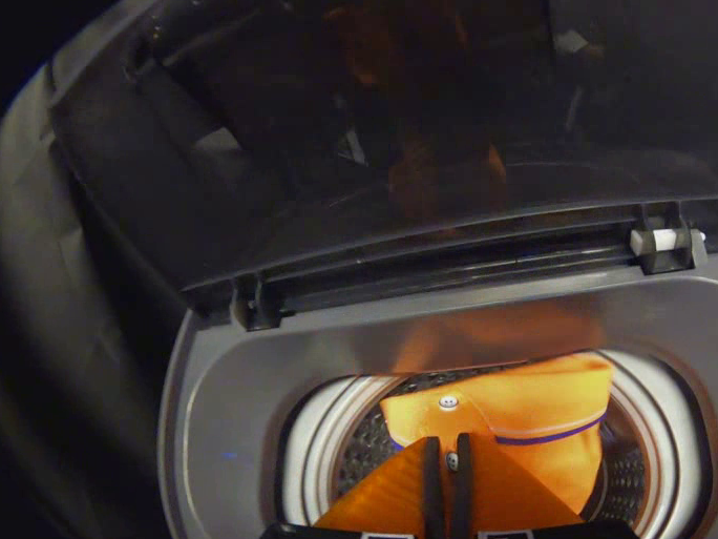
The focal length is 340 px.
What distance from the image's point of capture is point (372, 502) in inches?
3.15

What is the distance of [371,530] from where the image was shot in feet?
0.214

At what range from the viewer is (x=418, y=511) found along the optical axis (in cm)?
7.4

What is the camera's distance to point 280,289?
0.211 meters

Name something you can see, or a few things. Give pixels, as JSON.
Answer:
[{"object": "perforated metal drum", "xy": [365, 446]}, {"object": "white ring", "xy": [313, 440]}, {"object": "dark translucent lid", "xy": [418, 94]}]

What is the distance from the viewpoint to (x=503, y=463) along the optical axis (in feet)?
0.309

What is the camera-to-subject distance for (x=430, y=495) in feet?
0.267
